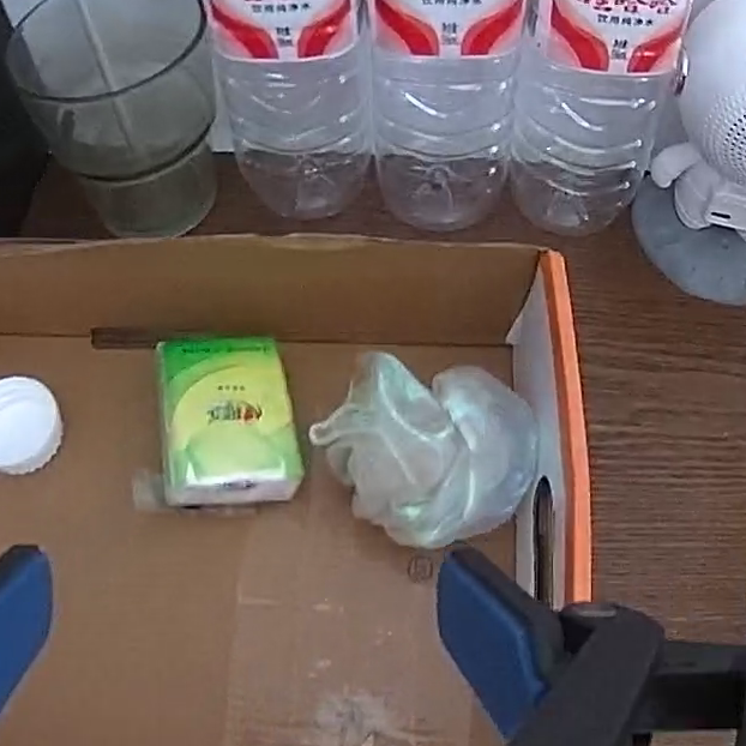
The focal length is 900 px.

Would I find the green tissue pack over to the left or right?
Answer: left
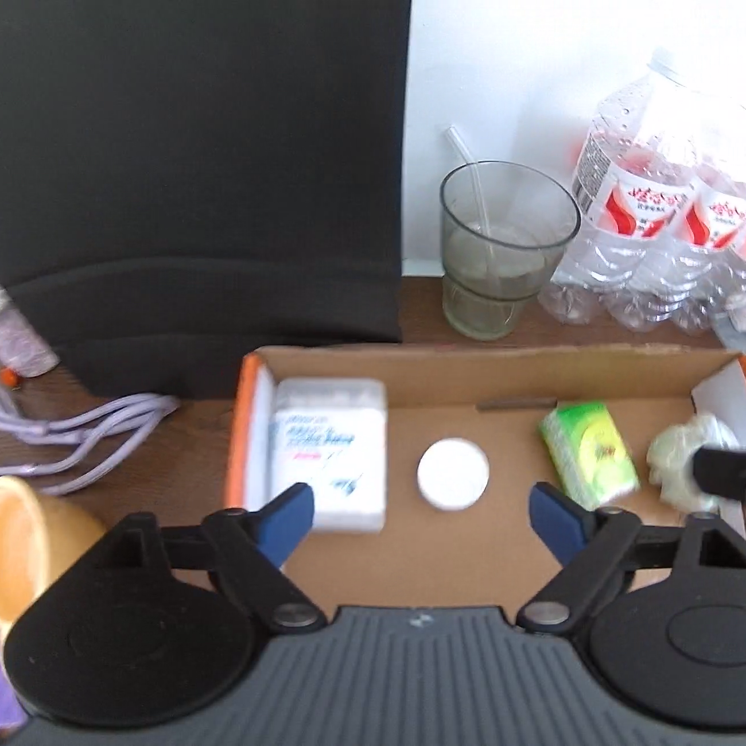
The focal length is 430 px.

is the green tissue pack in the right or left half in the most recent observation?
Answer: right
